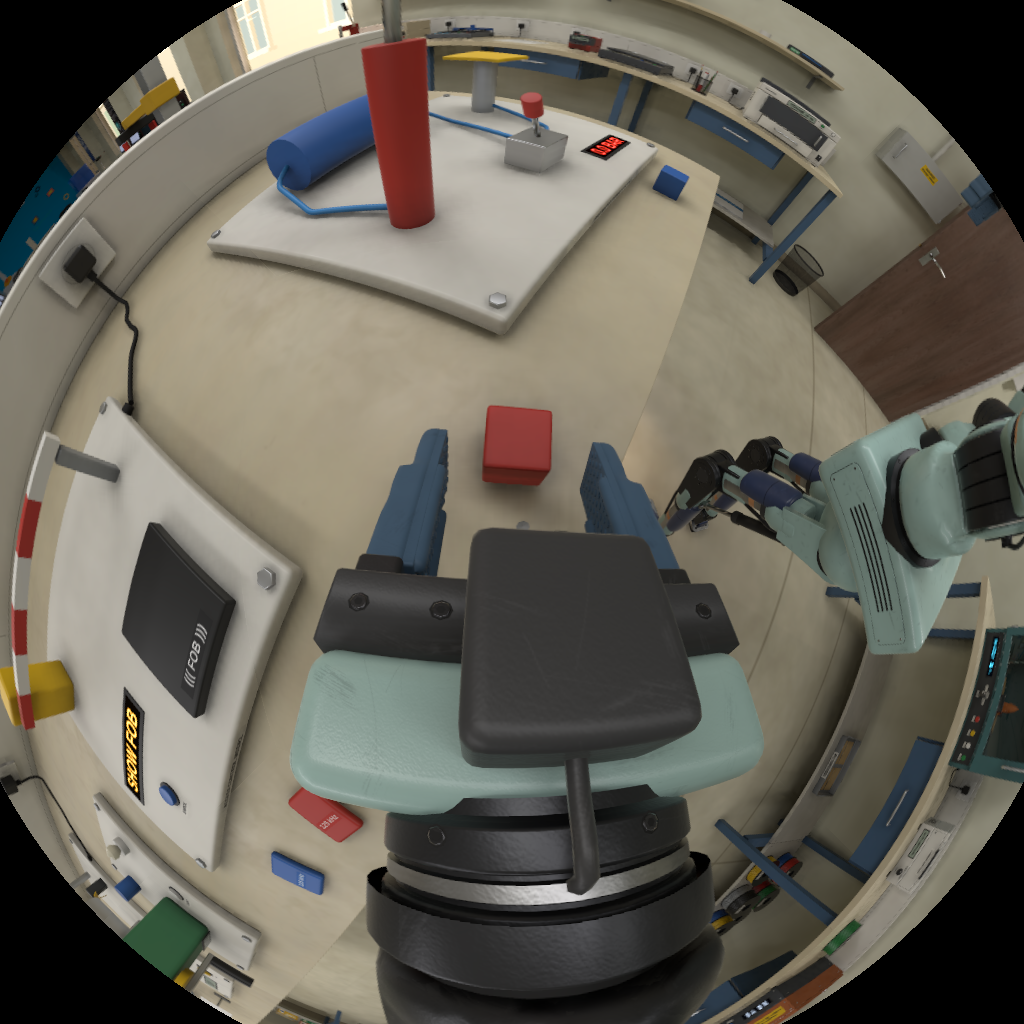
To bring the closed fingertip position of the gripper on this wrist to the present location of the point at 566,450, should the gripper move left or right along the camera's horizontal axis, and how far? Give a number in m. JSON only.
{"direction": "right", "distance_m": 0.028}

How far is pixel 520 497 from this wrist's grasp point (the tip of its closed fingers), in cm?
3.6

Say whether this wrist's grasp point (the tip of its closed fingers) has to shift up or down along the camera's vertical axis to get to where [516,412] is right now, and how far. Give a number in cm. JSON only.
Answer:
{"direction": "up", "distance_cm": 2.4}

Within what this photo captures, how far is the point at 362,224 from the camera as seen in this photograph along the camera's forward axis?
191 millimetres

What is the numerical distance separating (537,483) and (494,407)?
0.152 ft

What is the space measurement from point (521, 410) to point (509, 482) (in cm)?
4.0

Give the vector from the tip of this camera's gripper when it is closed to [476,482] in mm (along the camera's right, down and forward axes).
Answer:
(-22, 7, 31)

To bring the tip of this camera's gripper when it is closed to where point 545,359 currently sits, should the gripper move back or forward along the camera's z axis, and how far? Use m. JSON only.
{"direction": "forward", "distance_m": 0.047}

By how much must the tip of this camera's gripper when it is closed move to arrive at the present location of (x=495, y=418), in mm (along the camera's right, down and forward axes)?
(-10, -21, 4)

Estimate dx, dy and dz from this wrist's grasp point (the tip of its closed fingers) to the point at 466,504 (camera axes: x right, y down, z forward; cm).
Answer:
(-2.7, 1.9, 2.9)

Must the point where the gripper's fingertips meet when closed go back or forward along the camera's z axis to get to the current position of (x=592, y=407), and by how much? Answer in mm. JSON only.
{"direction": "forward", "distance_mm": 45}

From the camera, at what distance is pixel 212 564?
14.8cm

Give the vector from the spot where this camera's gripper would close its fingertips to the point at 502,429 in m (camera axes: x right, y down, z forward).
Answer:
(-0.007, -0.015, 0.003)

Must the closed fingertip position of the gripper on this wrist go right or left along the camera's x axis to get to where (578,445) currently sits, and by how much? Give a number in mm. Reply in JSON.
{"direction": "right", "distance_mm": 36}

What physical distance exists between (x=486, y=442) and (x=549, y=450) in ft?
0.10

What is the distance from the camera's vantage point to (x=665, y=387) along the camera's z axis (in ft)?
3.85

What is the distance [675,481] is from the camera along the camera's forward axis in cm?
112.0

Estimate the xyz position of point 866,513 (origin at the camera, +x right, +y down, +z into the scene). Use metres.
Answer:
(0.449, 0.002, 0.278)

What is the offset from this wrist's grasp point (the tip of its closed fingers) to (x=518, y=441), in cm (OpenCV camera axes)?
(0.0, -1.0, 0.3)

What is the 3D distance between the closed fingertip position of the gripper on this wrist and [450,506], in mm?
50
